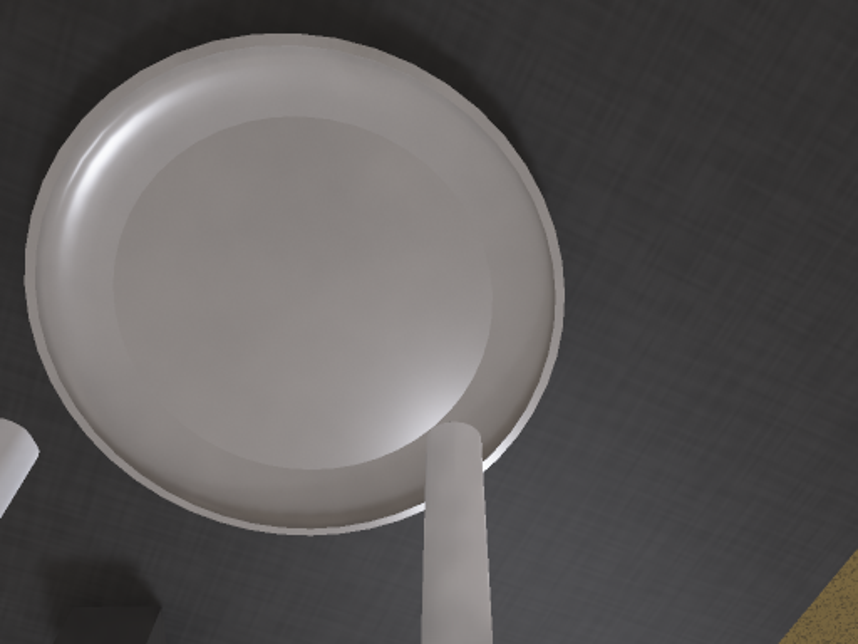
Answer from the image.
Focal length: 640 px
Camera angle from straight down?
22°
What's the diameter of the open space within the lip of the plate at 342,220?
16.6 centimeters
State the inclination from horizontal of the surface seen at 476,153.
23°
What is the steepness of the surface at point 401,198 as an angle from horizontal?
0°
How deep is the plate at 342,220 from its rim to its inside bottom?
1.0 centimeters
